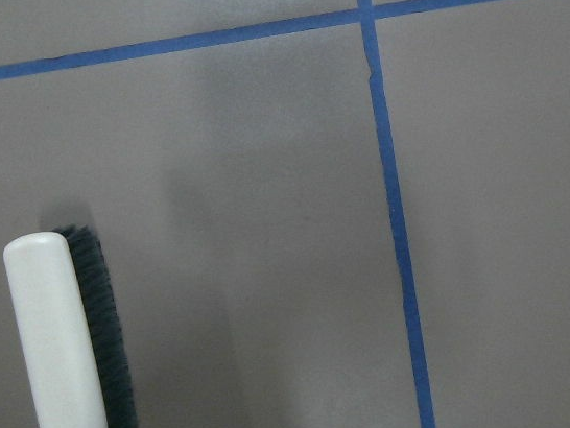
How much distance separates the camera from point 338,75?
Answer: About 34.3 centimetres.
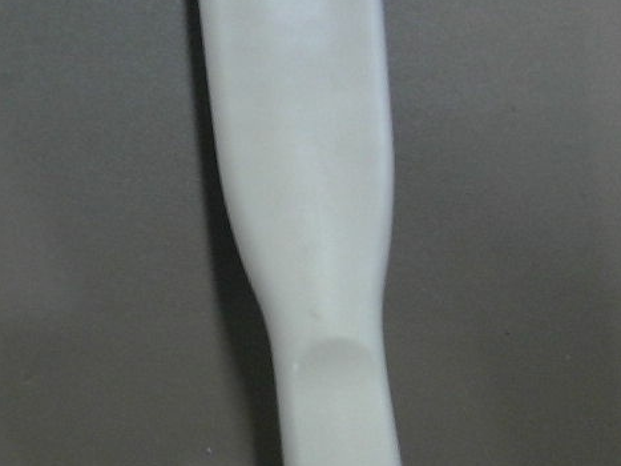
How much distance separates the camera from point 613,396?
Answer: About 19.8 centimetres.
